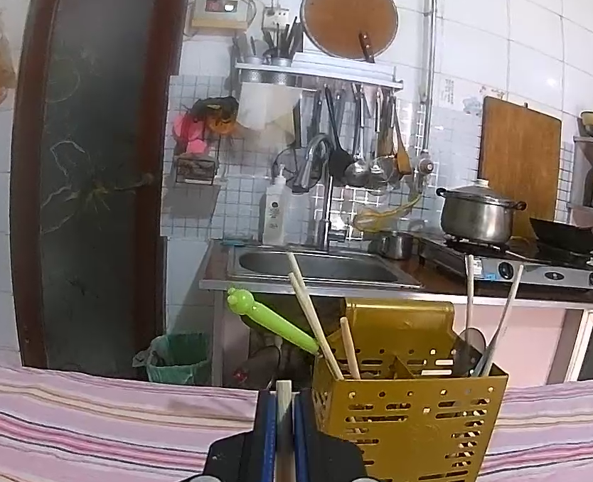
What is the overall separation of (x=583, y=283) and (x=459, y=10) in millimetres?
1178

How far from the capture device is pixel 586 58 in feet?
5.520

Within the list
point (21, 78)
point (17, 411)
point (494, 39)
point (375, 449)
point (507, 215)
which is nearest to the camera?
point (375, 449)

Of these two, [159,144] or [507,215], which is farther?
[159,144]

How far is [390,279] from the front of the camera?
123.0 centimetres

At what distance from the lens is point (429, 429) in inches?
12.26

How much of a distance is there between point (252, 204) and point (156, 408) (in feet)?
3.903

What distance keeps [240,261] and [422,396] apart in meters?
1.007

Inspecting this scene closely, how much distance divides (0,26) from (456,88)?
6.019ft

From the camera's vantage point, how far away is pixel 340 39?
151.9 cm

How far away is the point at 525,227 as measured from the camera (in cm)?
170.3

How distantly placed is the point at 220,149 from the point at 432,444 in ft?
4.493

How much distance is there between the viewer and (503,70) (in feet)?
5.364

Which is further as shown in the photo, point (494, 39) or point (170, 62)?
point (494, 39)

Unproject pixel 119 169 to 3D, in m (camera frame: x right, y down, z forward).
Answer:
(-0.646, -0.277, 1.522)

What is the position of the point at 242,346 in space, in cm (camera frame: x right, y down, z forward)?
(-16.0, 30.9, 126.4)

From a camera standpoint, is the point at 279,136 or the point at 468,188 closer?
the point at 468,188

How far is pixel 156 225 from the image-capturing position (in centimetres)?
156.1

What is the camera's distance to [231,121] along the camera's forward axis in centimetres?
141.6

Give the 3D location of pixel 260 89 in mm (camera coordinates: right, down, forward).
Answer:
(-114, -500, 1380)

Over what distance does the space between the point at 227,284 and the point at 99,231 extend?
803mm

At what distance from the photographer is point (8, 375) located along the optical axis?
1.418 ft

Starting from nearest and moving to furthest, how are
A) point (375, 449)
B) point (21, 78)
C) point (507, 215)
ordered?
1. point (375, 449)
2. point (507, 215)
3. point (21, 78)
